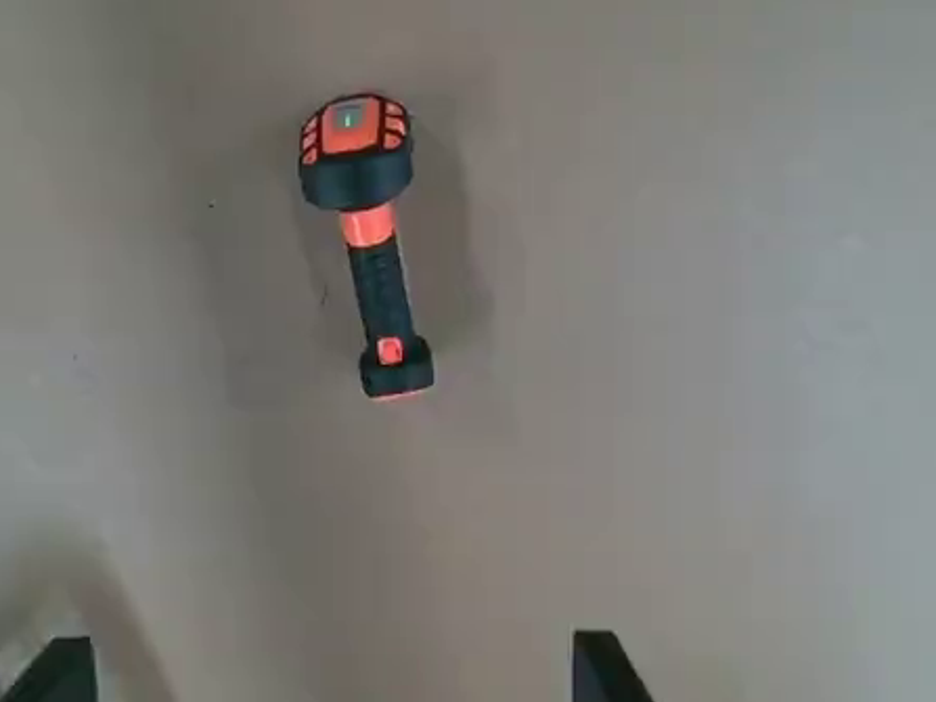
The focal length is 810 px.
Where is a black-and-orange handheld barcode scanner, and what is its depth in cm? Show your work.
Position in the image: (357, 139)
Edge pixels: (350, 96), (378, 397)
Span in the image = √((378 - 350)² + (397 - 96)²) = 302 px
Real span ≈ 19.4 cm
Distance = focal length · real span / span in the image = 810 · 19.4 / 302 = 52.0 cm
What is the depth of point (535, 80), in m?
0.54
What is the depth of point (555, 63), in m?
0.53
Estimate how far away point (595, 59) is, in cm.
53.1
